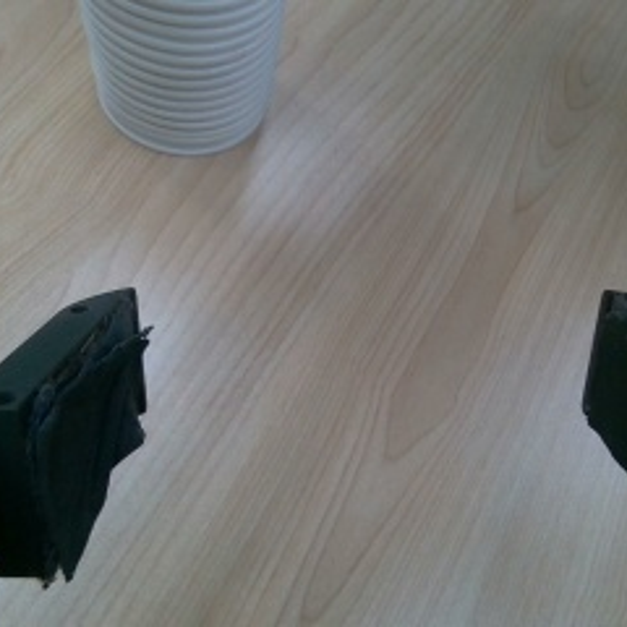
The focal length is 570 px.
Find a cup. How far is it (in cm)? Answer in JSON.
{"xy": [184, 53], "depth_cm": 18.4}
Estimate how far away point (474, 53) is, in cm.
28.4
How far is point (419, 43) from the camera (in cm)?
27.9
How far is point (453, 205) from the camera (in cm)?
24.5
